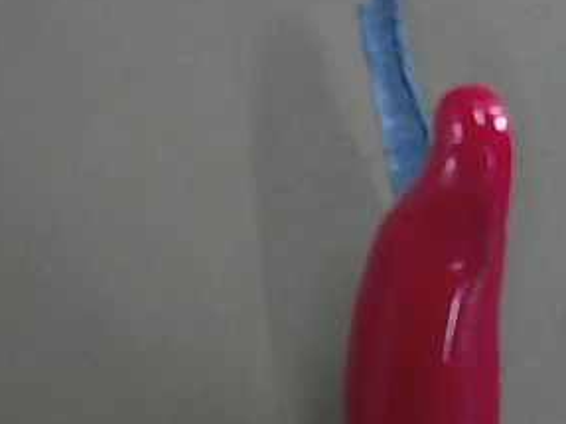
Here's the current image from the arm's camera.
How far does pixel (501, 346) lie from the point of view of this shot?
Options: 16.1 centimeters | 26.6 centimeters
16.1 centimeters
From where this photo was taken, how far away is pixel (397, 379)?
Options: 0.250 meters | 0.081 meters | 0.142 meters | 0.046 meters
0.142 meters
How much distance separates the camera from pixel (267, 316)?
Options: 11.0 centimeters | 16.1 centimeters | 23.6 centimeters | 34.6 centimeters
16.1 centimeters
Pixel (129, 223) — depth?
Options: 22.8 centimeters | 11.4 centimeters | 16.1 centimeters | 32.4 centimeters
16.1 centimeters
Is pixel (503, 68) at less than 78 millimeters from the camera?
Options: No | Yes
No
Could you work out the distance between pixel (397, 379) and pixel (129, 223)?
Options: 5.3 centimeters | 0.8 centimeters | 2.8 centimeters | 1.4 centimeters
5.3 centimeters
